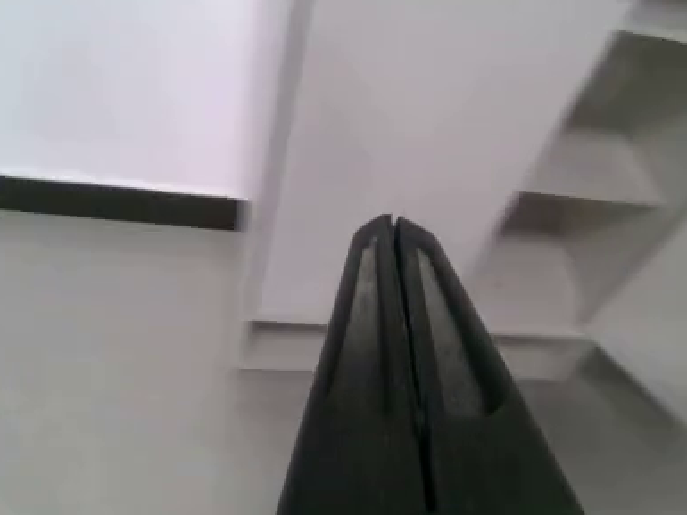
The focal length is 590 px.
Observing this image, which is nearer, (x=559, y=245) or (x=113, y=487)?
(x=113, y=487)

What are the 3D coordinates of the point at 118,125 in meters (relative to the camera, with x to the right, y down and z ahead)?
(-0.288, -0.168, 0.741)

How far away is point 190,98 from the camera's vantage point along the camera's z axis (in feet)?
2.373

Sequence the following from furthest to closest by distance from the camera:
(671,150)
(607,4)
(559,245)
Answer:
(559,245), (671,150), (607,4)

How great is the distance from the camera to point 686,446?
0.877 meters

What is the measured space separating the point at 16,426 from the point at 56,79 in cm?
41.5

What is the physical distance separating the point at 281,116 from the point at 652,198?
1.507ft

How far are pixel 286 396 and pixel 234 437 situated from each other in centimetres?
8.7

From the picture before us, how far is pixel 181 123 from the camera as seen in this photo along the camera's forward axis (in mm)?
749

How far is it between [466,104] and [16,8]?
0.496 m

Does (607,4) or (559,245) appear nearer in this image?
(607,4)

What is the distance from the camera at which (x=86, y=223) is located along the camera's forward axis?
33.49 inches

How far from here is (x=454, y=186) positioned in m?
0.541

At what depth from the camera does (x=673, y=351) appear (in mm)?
682

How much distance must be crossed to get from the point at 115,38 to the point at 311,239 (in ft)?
1.094

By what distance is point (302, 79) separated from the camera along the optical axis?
1.422ft

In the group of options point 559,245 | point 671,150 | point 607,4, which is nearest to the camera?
point 607,4

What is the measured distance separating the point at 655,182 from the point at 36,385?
782 millimetres

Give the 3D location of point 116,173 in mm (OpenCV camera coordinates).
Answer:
(-311, -115, 796)

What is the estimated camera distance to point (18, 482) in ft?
2.133

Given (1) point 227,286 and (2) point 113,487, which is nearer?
(2) point 113,487

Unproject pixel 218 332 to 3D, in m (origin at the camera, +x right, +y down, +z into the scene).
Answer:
(-0.176, 0.105, 0.815)

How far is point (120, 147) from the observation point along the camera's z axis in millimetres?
764
